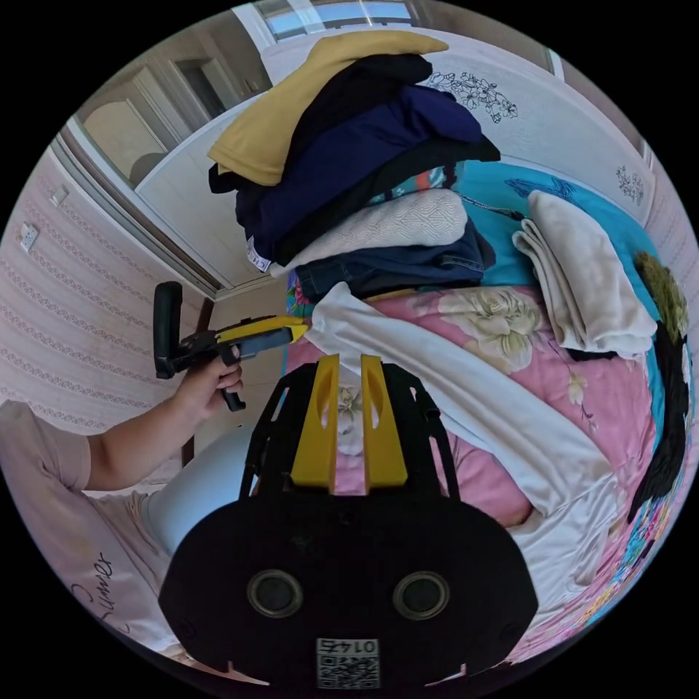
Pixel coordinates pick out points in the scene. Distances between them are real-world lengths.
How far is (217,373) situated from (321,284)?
9.43 inches

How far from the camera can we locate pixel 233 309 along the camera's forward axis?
138.7 cm

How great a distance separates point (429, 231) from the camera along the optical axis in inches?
10.35

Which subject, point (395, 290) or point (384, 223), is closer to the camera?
point (384, 223)

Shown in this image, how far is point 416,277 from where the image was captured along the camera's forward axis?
33.3cm

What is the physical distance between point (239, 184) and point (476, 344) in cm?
45.0

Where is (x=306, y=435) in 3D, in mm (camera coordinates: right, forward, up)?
(-15, 73, -29)

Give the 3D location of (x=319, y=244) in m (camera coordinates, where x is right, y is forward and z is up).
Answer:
(-0.043, 0.292, 0.176)

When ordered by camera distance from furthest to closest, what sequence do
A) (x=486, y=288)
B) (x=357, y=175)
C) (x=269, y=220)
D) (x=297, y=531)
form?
(x=486, y=288) > (x=269, y=220) > (x=357, y=175) > (x=297, y=531)

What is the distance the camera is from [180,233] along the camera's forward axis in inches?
34.86

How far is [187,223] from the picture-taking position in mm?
840

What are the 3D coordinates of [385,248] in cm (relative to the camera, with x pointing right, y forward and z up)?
(6.3, 30.2, 17.4)

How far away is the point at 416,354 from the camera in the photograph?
30.8 cm

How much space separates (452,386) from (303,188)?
333 mm

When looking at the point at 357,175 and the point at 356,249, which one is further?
the point at 356,249

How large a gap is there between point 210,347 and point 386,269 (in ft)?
0.92

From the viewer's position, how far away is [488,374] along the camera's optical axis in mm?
275

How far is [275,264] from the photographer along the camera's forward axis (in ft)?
1.08

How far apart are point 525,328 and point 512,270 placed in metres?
0.14

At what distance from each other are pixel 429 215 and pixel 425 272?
92mm

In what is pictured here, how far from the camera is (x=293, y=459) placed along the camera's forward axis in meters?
0.06

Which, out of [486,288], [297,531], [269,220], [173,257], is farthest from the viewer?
[173,257]

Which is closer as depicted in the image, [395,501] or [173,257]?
[395,501]
